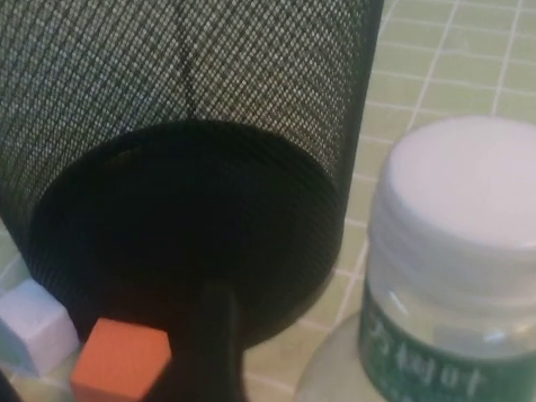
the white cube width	3.1 centimetres
